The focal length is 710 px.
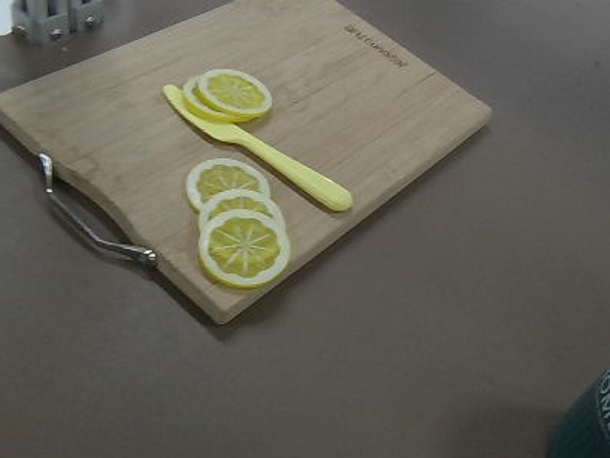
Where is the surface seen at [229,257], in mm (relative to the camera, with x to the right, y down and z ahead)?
(-47, 18, 445)

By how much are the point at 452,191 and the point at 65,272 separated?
0.297 m

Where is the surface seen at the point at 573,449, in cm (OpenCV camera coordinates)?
(15.2, 12.4, 39.5)

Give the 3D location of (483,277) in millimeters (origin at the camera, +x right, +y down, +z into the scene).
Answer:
(128, 35, 510)

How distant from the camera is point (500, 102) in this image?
66.0cm

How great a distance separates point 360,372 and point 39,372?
18.5 centimetres

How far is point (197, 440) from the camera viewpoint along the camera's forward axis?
0.389m

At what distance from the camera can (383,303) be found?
477mm

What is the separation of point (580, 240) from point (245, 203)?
27.0 centimetres

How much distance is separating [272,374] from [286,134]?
0.198m

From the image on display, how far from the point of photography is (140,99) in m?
0.536

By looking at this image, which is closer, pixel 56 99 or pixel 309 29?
pixel 56 99

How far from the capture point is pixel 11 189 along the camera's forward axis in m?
0.477

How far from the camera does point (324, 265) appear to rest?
48.9cm

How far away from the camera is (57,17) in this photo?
22.25 inches

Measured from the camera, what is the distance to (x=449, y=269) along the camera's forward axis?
509mm

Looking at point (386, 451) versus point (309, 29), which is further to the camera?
point (309, 29)

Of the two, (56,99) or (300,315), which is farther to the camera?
(56,99)

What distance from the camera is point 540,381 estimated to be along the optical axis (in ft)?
1.510

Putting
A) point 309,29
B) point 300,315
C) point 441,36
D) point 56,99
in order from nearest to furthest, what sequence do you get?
point 300,315 → point 56,99 → point 309,29 → point 441,36

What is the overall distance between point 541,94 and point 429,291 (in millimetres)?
293

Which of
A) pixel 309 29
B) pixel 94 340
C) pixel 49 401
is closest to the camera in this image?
pixel 49 401
